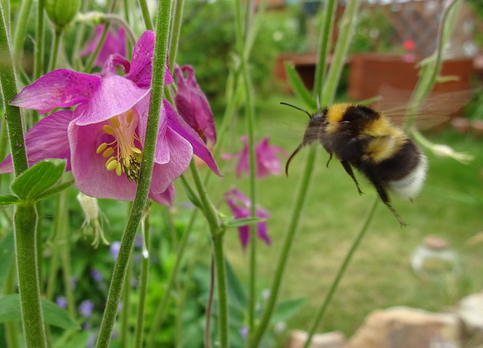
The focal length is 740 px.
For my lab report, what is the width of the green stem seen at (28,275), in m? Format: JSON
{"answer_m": 0.004}
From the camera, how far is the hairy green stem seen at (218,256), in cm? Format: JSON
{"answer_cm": 19.5}
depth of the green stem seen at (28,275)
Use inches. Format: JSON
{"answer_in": 6.6}
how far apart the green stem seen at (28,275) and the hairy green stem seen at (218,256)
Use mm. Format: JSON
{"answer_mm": 50}
